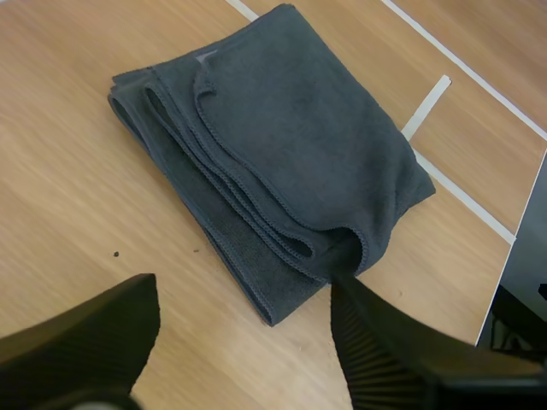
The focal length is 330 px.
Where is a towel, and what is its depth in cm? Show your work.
Pixel: (282, 163)
Opposite edges: (203, 47), (363, 270)
Apparent size = sqrt((363 - 203)^2 + (270 - 47)^2) = 274 px
Actual size: about 20.4 cm
Distance = focal length * actual size / apparent size = 330 * 20.4 / 274 = 24.6 cm
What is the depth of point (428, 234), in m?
0.284
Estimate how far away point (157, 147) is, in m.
0.220
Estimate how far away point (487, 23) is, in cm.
43.8
